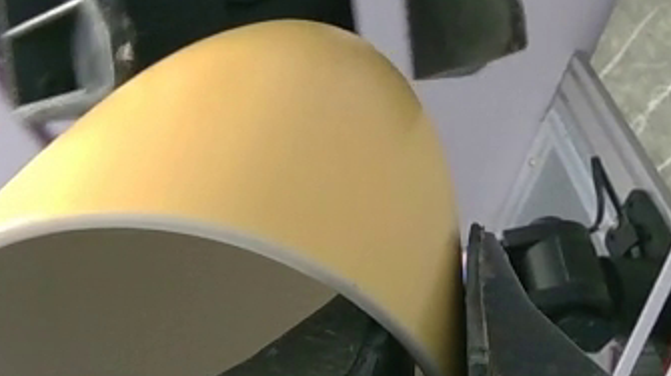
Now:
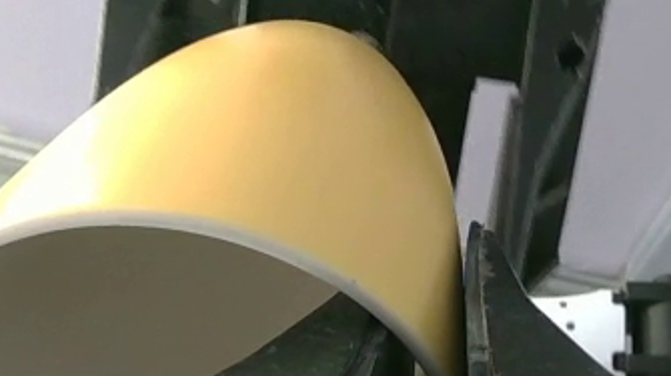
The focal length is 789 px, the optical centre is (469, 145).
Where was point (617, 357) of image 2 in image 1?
hidden
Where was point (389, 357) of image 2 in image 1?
on the gripper
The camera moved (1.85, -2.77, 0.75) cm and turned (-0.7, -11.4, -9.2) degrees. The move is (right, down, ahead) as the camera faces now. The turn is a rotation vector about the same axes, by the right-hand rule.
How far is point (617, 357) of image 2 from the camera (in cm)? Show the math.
Same point in image 1: hidden, so can't triangulate
Estimated depth ~ 52.5 cm
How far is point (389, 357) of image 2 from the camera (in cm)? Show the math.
Same point in image 1: it moves with the camera, so can't triangulate
Estimated depth ~ 8.4 cm
